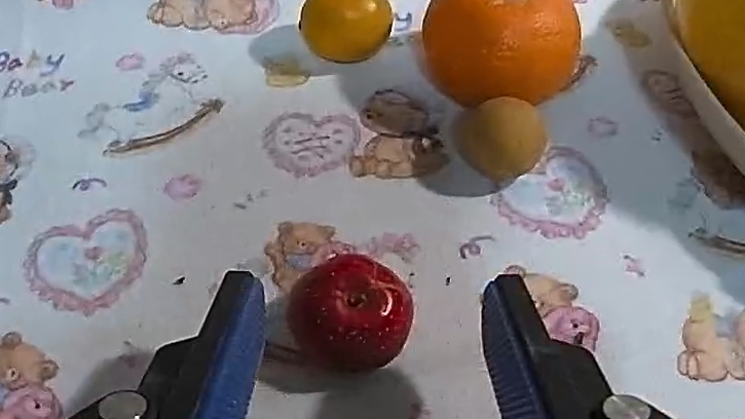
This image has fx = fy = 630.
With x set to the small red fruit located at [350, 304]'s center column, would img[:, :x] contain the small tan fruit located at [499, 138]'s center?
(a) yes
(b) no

(b)

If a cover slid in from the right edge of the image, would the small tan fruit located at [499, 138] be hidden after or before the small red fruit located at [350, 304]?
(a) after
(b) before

(b)

